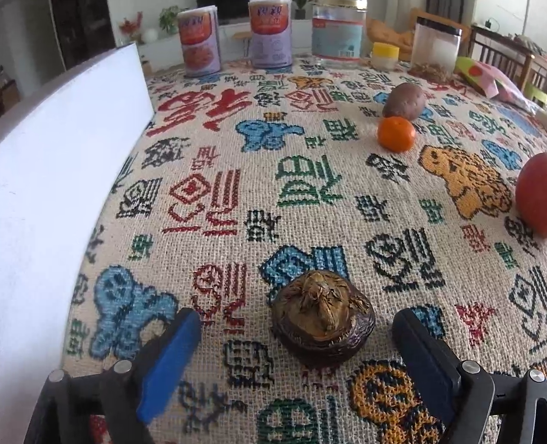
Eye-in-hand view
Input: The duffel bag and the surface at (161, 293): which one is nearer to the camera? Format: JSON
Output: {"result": null}
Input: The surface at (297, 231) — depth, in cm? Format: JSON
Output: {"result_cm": 14.9}
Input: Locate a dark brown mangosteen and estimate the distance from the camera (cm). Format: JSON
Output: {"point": [323, 321], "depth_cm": 8.6}
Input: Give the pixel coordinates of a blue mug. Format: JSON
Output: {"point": null}
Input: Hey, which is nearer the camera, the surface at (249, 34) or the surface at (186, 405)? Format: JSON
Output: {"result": "surface at (186, 405)"}
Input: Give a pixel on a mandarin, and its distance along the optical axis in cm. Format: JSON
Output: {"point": [397, 133], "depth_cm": 18.5}
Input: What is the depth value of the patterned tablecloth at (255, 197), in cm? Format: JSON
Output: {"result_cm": 17.0}
